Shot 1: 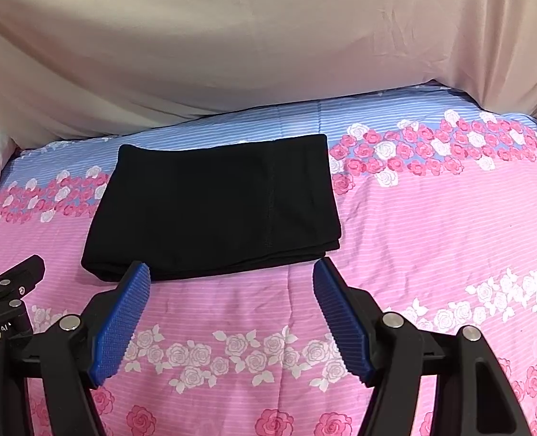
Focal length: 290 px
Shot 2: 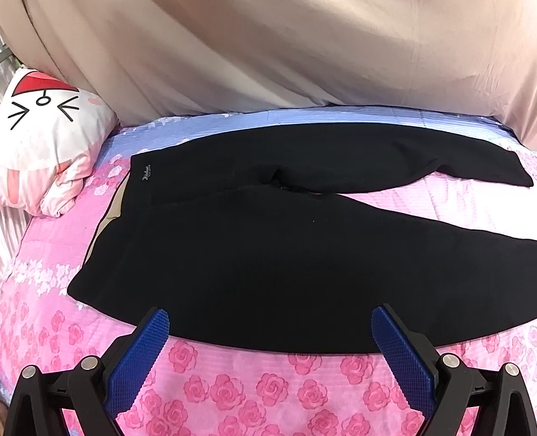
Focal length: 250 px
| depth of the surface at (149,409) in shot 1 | 24.7 centimeters. |
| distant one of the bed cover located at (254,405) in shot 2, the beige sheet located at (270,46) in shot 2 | The beige sheet. |
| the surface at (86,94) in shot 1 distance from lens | 42.8 centimeters. |
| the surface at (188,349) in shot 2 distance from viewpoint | 25.2 centimeters. |
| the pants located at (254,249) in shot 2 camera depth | 31.4 centimeters. |
